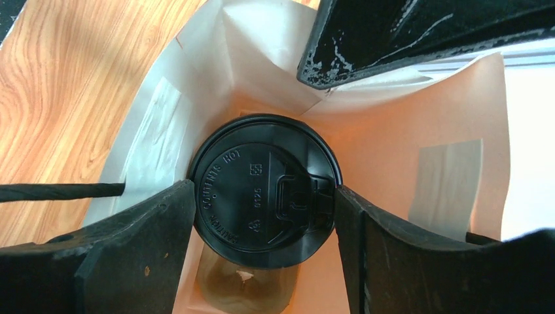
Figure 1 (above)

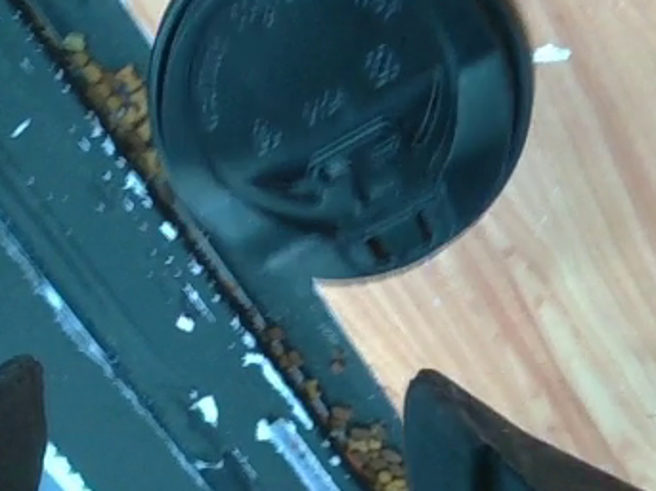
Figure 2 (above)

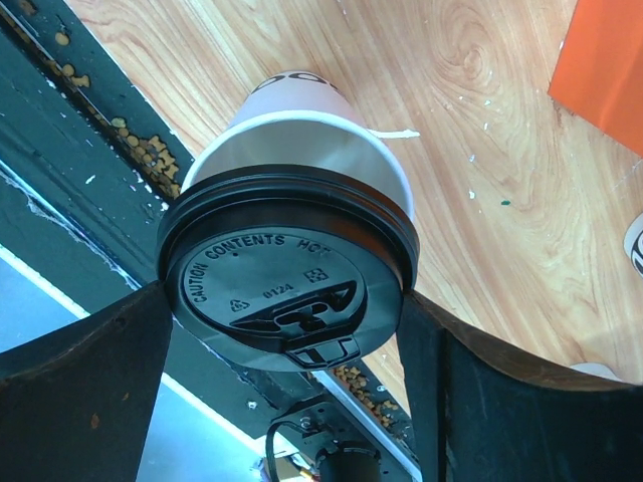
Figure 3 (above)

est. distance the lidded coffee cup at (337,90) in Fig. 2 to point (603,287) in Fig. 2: 0.18 metres
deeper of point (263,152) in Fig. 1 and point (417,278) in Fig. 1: point (263,152) in Fig. 1
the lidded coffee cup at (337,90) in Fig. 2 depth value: 0.18 metres
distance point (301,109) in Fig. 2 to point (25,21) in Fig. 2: 0.17 metres
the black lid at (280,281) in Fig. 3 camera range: 0.13 metres
